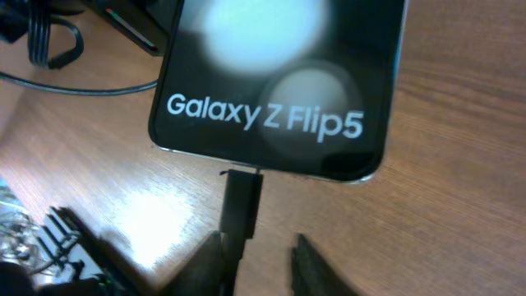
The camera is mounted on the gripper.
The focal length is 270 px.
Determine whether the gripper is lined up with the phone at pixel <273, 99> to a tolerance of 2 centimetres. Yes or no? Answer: no
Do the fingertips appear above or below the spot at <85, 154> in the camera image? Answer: below
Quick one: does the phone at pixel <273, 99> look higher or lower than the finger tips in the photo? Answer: higher
